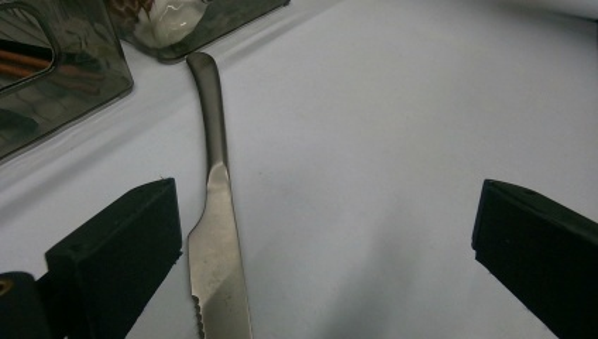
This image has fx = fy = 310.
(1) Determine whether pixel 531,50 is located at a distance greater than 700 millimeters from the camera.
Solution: Nope
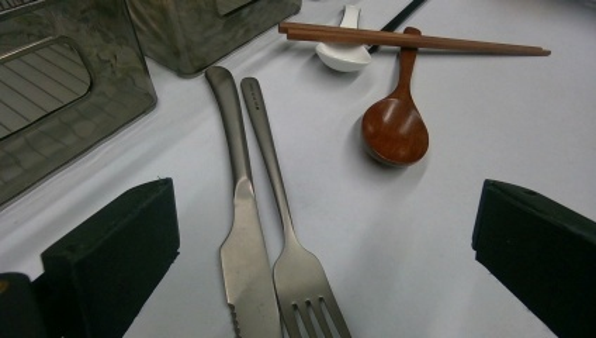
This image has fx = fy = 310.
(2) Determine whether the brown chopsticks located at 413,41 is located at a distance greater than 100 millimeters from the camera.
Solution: Yep
